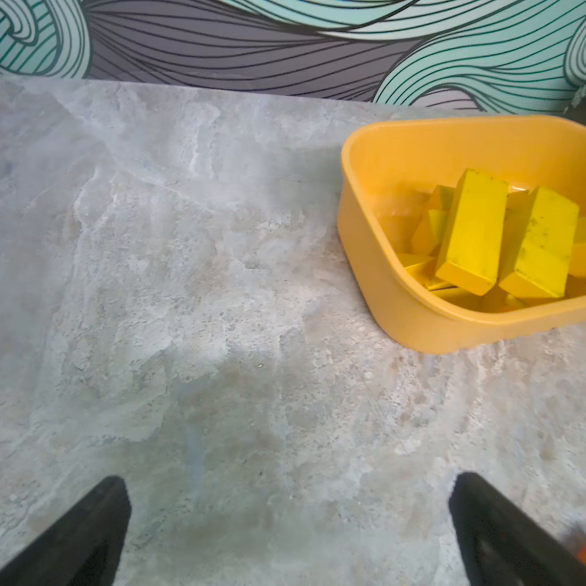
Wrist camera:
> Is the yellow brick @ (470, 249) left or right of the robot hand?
Right
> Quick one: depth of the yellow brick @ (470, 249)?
Approx. 7.4 in
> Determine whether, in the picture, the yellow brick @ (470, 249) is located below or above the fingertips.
Above
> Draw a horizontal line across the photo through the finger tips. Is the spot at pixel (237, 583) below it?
Yes
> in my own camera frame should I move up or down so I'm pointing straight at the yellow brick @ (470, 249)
Up
